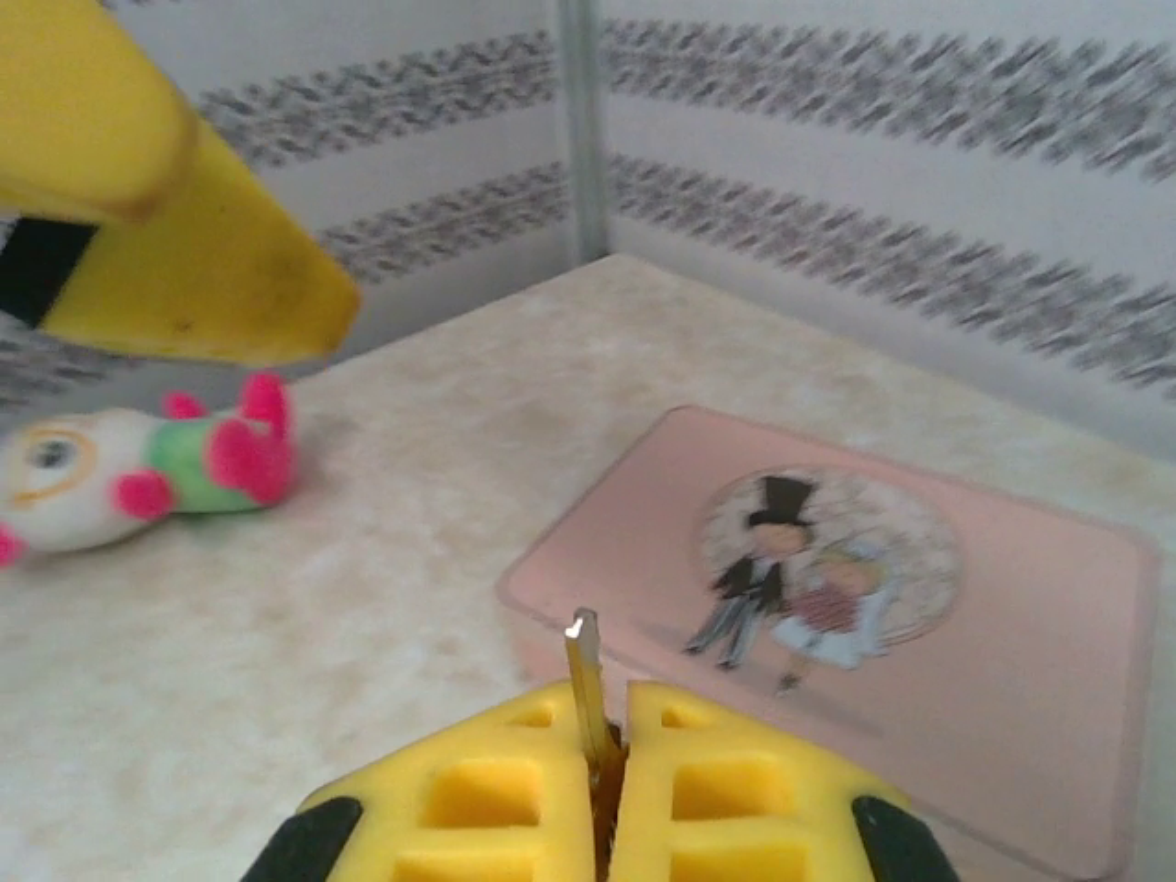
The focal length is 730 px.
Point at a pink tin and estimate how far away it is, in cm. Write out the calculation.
Location: (945, 629)
Opposite edges: (528, 551), (1139, 733)
Span in pixels = sqrt((1139 - 528)^2 + (733 - 551)^2) = 638 px
Actual span ≈ 24.3 cm
Distance from the camera = focal length * actual span / span in pixels = 730 * 24.3 / 638 = 27.8 cm
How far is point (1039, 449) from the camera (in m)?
0.501
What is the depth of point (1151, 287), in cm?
46.2
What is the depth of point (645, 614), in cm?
30.6
